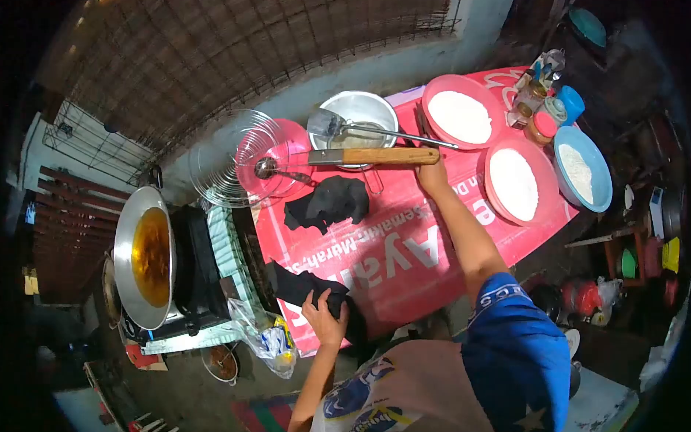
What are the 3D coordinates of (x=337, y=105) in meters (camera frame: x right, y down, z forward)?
(-0.024, -0.315, 0.596)

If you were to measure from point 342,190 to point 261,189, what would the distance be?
24.7 cm

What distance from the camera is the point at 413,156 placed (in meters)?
0.447

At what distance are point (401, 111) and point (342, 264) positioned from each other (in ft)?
1.499

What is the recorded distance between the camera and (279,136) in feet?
1.766

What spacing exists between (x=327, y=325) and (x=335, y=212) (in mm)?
271

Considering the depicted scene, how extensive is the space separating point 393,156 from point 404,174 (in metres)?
0.131

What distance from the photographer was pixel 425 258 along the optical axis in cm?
51.3

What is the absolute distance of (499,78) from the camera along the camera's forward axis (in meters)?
0.577

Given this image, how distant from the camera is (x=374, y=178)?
0.579m

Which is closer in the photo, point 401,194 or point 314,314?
point 314,314

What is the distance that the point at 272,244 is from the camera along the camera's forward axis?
0.585m

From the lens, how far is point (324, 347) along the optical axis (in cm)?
44.0

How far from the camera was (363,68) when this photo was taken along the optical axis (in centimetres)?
103.5

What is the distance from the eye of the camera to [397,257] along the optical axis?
53.2cm

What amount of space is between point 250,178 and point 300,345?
0.494 meters

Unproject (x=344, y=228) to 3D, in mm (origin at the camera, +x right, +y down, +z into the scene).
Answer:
(-4, 31, 570)

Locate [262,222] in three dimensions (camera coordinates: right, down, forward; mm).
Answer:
(-233, 18, 607)

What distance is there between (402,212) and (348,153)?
0.199 meters

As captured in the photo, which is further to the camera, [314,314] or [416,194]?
[416,194]

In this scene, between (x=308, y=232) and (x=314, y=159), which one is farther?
(x=308, y=232)
